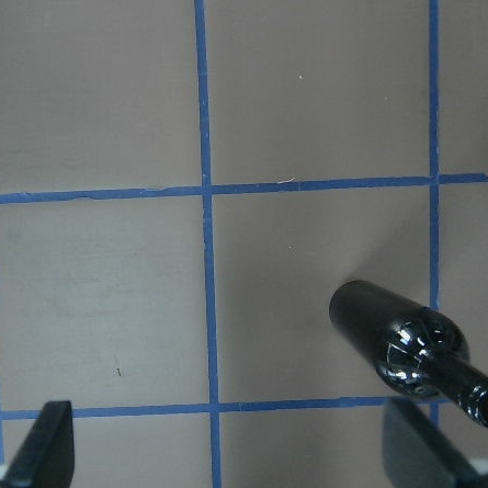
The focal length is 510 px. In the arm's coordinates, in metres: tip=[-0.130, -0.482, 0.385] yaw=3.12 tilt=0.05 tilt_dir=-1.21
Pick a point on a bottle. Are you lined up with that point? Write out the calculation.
Bottle: at (417, 350)
Spot straight below the gripper: (203, 260)
Error right in the picture ≈ 0.154 m
Error up in the picture ≈ -0.047 m
Picture right, in the arm's axes = (cos(yaw), sin(yaw)) = (cos(3.12), sin(3.12)) = (-1.000, 0.022)
Picture up, in the arm's axes = (-sin(yaw), cos(yaw)) = (-0.022, -1.000)
Move = error right × picture right + error up × picture up = 0.154 × (-1.000, 0.022) + (-0.047) × (-0.022, -1.000) = (-0.153, 0.050) m
New position = tip + move = (-0.130, -0.482) + (-0.153, 0.050) = (-0.283, -0.432) m
Length of the move = √((-0.153)² + 0.050²) = 0.161 m
Lined up (within 0.02 m)? 0.161 ≥ 0.02, so no
